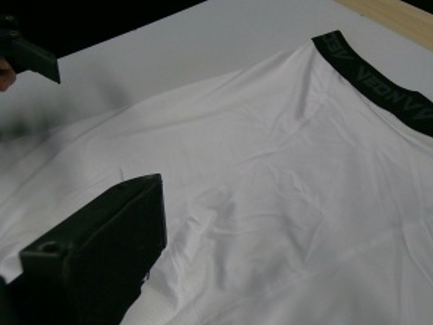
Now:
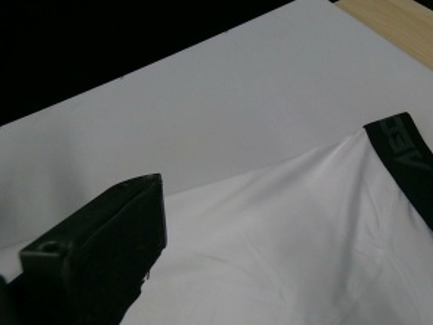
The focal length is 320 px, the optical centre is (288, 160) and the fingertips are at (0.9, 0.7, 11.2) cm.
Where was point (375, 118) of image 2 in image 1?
[319, 34]
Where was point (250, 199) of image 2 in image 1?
[237, 84]
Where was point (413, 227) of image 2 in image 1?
[342, 85]
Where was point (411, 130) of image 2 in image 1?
[341, 40]
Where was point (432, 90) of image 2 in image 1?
[356, 21]
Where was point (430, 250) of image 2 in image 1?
[353, 95]
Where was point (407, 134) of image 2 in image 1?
[338, 42]
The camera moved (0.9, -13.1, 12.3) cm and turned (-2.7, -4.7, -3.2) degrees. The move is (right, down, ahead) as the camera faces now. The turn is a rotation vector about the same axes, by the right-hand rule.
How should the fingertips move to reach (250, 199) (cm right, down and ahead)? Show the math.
Match in image 1: (237, 84)
Lens distortion: small
Without the rotation = (237, 84) rotated by (2.7, 4.7, 3.2) degrees = (268, 67)
Shift in y = 67 - 199 = -132 px
Pixels from centre = 67 - 160 = -93 px
Depth = (focal length * move down - pixels from centre * move ahead) / shift = (320 * (-13.1) - (-93) * 12.3) / (-132) = (-4192 - (-1143.9)) / (-132) = -3048.1 / (-132) = 23.1 cm
Right of the camera = (x - centre x) * depth / focal length = (250 - 288) * 23.1 / 320 = -2.7 cm
Down from the camera = (y - centre y) * depth / focal length = (199 - 160) * 23.1 / 320 = 2.8 cm
From the fingertips = (right, down, depth) - fingertips = (-2.7, 2.8, 23.1) - (0.9, 0.7, 11.2) = (-3.6, 2.1, 11.9) cm
If I closed now, would that point be between the fingertips? no
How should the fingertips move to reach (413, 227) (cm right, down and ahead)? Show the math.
Match in image 1: (342, 85)
Lens distortion: small
Without the rotation = (342, 85) rotated by (2.7, 4.7, 3.2) degrees = (375, 71)
Shift in y = 71 - 227 = -156 px
Pixels from centre = 71 - 160 = -89 px
Depth = (focal length * move down - pixels from centre * move ahead) / shift = (320 * (-13.1) - (-89) * 12.3) / (-156) = (-4192 - (-1094.7)) / (-156) = -3097.3 / (-156) = 19.9 cm
Right of the camera = (x - centre x) * depth / focal length = (413 - 288) * 19.9 / 320 = 7.8 cm
Down from the camera = (y - centre y) * depth / focal length = (227 - 160) * 19.9 / 320 = 4.2 cm
From the fingertips = (right, down, depth) - fingertips = (7.8, 4.2, 19.9) - (0.9, 0.7, 11.2) = (6.9, 3.5, 8.7) cm
If I closed now, would that point be between the fingertips? no
